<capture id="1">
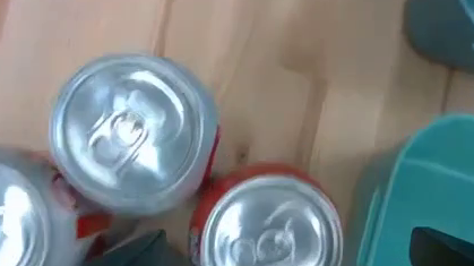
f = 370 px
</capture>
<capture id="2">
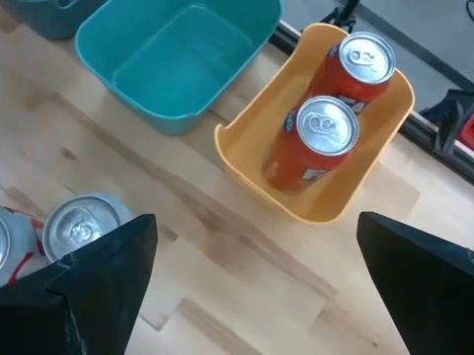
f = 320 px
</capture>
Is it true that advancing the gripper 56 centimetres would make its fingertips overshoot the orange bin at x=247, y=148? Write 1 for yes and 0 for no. 1
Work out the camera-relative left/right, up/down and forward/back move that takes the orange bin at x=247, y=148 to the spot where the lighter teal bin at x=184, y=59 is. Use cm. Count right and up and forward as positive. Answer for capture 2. -7.9, 11.4, 2.1
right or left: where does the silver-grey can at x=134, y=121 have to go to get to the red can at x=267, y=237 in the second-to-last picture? right
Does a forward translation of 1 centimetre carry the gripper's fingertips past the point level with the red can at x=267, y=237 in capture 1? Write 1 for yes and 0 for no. 0
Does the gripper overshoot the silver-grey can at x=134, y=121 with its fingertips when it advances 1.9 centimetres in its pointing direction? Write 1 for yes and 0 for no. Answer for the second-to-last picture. 0
